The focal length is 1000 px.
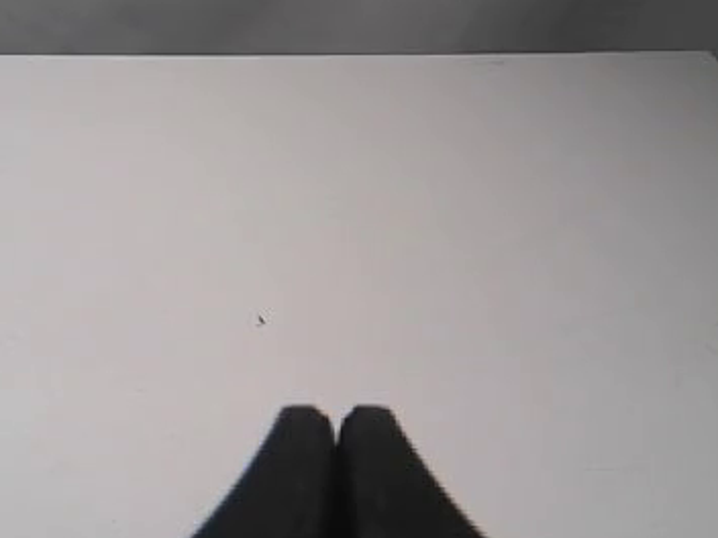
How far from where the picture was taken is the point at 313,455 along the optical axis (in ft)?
0.332

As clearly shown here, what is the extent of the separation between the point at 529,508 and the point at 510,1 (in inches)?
25.48

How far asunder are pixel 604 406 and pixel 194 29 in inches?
24.76

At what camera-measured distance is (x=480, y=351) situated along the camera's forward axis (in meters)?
0.426

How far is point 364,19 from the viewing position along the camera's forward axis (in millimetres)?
917

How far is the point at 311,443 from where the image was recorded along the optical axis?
0.105 meters

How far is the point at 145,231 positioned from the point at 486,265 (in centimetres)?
16.7

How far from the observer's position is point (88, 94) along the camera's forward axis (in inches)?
24.30

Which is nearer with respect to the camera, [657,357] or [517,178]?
[657,357]

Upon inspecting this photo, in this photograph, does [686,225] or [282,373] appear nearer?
[282,373]

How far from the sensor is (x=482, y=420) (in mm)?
391

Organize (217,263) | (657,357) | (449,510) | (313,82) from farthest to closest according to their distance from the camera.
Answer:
(313,82) → (217,263) → (657,357) → (449,510)

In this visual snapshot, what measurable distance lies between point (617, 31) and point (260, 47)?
328 mm

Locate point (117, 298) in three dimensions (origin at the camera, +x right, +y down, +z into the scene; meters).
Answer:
(-0.108, 0.013, 0.446)

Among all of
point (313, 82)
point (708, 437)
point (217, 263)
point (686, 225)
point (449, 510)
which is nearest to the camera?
point (449, 510)

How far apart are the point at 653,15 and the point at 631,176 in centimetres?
42.0

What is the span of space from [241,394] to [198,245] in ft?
0.360

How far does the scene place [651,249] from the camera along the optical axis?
1.630 ft

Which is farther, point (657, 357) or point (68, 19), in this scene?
point (68, 19)

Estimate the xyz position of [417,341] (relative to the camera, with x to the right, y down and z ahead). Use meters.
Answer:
(0.025, 0.031, 0.431)

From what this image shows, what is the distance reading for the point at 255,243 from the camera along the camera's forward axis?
487 millimetres

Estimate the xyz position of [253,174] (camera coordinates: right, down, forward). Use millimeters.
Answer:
(-57, -52, 544)

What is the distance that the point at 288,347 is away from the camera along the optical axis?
16.66 inches
